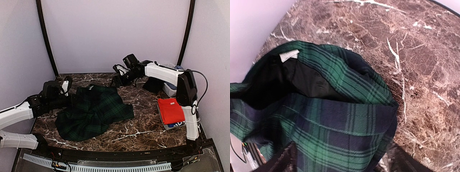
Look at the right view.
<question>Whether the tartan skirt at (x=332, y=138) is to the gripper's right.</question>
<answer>no</answer>
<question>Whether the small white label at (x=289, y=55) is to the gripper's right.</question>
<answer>no</answer>
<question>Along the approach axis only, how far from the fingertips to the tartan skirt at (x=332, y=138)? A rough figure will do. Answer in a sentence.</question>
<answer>Looking down the gripper's axis, the fingertips are behind the tartan skirt at (x=332, y=138) by 5 centimetres.</answer>
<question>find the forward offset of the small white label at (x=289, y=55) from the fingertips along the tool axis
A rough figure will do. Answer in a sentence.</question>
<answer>Along the gripper's pointing direction, the small white label at (x=289, y=55) lies ahead of the fingertips by 15 centimetres.</answer>
